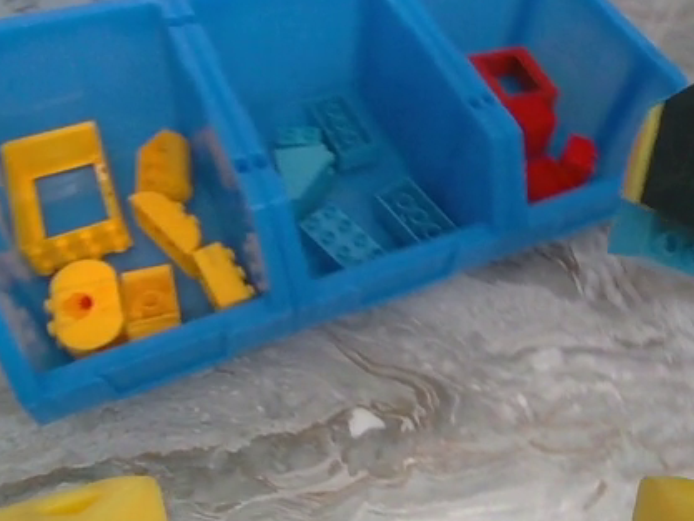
Need depth of the bin at column 100, row 380 from the camera. [mm] No need to be exact. 359 mm
distance the bin at column 100, row 380 and pixel column 52, row 52
[mm] No need to be exact. 227 mm
Pixel column 52, row 52 closer than 600 mm to the lens? Return a boolean. True
